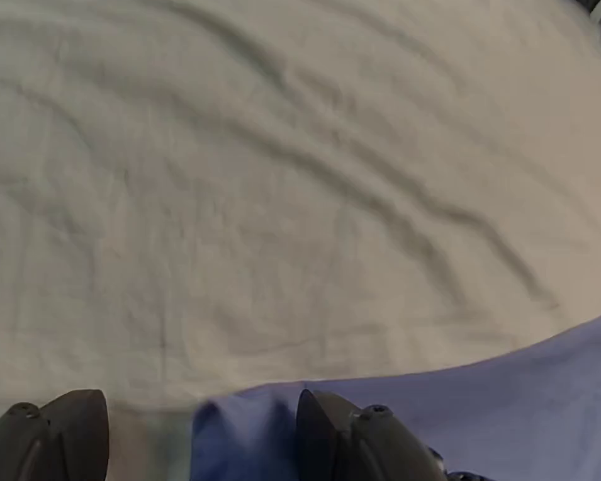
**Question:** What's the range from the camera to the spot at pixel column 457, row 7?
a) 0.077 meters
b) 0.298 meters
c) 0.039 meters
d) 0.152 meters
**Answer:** b)

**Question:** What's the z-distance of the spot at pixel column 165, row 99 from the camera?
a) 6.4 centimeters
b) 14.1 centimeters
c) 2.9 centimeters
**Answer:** b)

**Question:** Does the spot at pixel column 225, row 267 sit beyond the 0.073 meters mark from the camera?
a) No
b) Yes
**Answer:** b)

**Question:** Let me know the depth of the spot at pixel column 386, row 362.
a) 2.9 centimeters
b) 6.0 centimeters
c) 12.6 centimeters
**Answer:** c)

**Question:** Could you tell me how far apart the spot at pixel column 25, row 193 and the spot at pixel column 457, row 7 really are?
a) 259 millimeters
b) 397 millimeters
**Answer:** b)

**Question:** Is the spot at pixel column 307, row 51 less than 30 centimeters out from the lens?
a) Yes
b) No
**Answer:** a)

